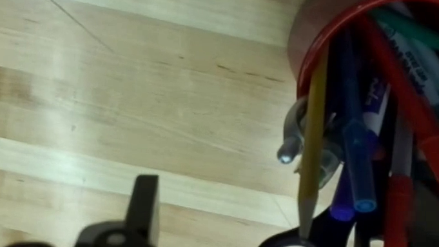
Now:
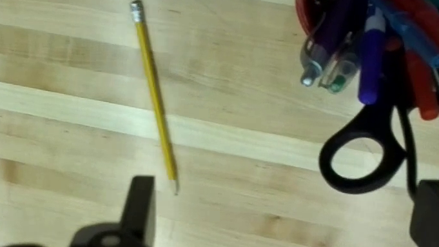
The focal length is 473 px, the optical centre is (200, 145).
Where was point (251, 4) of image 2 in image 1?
[127, 18]
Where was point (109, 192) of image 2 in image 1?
out of view
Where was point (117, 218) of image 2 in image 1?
out of view
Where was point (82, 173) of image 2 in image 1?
out of view
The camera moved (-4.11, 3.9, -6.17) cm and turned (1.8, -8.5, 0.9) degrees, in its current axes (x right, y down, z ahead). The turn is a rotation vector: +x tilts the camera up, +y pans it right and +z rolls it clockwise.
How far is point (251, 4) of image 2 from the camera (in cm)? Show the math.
In image 1: (127, 18)
Lens distortion: small
Without the rotation = (127, 18) rotated by (-1.8, 8.5, -0.9) degrees = (196, 36)
Shift in x = 196 - 251 = -55 px
Pixels from centre = 196 - 200 = -4 px
Depth = (focal length · move right - pixels from centre · move ahead) / shift = (473 · (-4.11) - (-4) · (-6.17)) / (-55) = (-1944.03 - 24.68) / (-55) = -1968.71 / (-55) = 35.8 cm
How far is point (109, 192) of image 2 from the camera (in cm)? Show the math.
In image 1: out of view, so can't triangulate
Depth ≈ 46.1 cm
